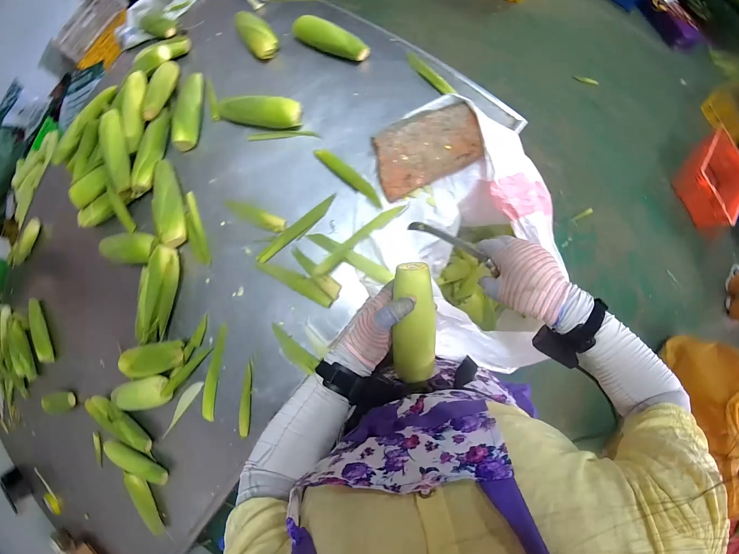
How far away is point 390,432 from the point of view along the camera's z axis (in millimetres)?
310

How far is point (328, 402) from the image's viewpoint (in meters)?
0.407

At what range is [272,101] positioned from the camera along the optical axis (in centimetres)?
59.8

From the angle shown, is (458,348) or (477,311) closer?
(458,348)

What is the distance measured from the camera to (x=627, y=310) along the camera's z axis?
4.247ft

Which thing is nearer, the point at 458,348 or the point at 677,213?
the point at 458,348

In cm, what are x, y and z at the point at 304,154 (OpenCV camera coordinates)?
(-13.4, -24.3, 63.3)

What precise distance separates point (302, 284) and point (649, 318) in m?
1.655

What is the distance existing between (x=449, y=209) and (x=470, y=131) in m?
0.153

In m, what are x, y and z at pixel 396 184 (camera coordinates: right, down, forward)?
(0.044, -0.160, 0.567)

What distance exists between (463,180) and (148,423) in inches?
34.23

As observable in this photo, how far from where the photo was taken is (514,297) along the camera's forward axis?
0.377 metres

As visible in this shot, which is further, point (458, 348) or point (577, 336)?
point (458, 348)

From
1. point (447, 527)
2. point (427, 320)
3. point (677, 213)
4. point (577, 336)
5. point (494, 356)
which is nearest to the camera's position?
point (447, 527)

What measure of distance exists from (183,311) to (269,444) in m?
0.395

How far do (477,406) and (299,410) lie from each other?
0.730 ft

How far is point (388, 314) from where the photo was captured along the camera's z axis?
40.7 cm

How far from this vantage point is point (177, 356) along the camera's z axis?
589 millimetres

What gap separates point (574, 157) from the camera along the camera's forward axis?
136.6 cm

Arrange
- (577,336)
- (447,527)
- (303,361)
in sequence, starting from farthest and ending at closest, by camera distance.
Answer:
(303,361)
(577,336)
(447,527)

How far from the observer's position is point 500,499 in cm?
18.7

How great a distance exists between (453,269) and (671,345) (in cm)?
135.8

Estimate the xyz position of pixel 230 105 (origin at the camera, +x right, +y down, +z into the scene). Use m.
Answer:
(-0.322, -0.376, 0.633)
